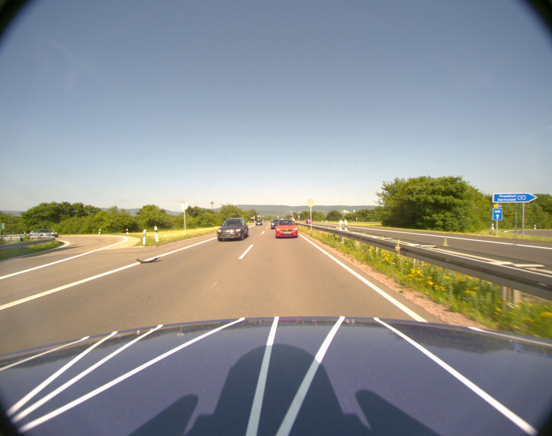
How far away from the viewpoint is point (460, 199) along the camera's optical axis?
76.5ft

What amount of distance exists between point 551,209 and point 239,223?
7706 cm

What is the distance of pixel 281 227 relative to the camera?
53.8 ft

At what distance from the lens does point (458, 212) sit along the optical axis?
21665 millimetres

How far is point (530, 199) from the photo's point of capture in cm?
1473

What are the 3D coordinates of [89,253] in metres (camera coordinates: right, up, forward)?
(-11.39, -2.03, 11.80)

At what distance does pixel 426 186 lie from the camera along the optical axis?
2448cm

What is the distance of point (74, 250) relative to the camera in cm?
1431

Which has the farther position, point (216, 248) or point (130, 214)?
point (130, 214)

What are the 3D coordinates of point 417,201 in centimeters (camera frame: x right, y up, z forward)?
(1717, 229, 2369)

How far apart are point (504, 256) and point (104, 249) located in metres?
22.3

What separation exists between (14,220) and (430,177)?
319ft

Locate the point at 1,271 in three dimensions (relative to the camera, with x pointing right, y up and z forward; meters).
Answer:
(-11.44, -2.12, 8.05)

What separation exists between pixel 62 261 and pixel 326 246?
13.3m

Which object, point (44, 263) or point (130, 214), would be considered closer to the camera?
point (44, 263)

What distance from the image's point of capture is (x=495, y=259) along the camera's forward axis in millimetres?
7848

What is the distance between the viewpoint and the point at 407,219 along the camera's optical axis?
2994 cm

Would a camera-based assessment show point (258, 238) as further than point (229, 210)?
No

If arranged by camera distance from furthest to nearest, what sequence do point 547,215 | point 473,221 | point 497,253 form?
point 547,215 > point 473,221 > point 497,253

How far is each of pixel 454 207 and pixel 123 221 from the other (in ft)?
203

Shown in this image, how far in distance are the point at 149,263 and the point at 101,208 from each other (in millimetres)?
76593

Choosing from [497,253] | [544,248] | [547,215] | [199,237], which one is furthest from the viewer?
[547,215]

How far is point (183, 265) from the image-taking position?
286 inches
